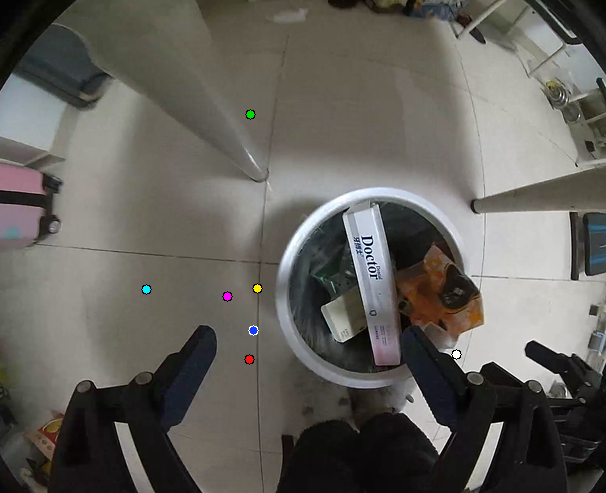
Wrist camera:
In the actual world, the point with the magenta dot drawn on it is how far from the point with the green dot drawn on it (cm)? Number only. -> 34
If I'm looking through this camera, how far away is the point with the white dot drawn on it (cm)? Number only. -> 43
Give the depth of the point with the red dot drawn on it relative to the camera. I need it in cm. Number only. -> 42
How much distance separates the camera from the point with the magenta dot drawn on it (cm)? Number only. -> 41
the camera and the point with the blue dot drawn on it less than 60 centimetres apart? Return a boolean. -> true
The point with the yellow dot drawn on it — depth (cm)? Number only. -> 41
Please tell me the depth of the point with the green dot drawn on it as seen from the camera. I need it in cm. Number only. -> 41
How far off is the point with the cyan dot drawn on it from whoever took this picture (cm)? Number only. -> 42
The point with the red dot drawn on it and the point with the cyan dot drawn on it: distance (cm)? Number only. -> 25
